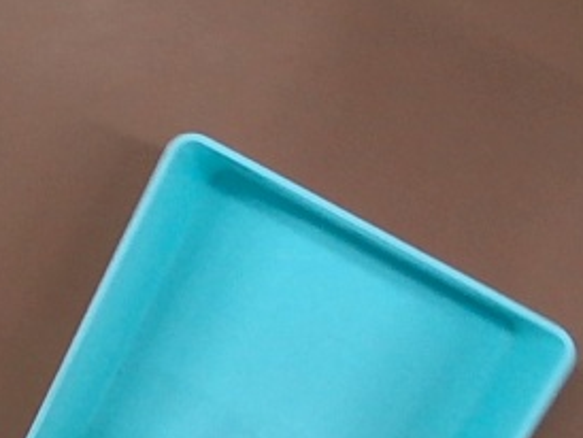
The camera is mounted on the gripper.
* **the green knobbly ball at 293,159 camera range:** Not in the image.
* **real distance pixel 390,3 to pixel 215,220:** 6.4 inches.
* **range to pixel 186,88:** 20.0 inches.
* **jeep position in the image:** Not visible.
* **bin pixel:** 313,302
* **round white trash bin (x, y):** Can't see any round white trash bin.
